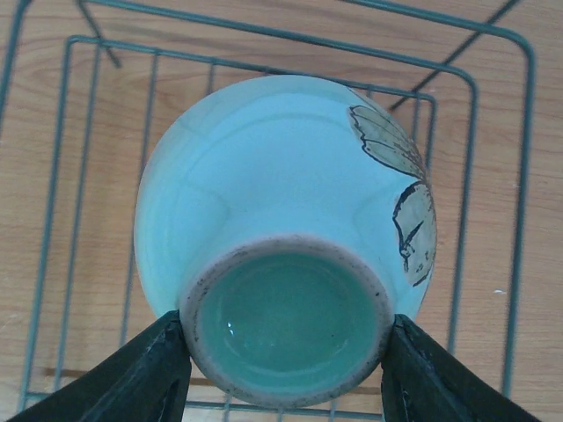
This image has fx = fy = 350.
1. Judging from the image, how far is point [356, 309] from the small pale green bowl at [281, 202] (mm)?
Somewhere around 34 millimetres.
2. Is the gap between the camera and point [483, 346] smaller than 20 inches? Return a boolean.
True
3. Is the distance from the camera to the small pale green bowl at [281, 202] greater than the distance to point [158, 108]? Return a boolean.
False
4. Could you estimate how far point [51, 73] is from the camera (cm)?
Close to 20.0 centimetres.
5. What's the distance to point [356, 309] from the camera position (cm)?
Estimated at 8.8 centimetres.
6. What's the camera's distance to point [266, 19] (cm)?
21.9 centimetres or so.
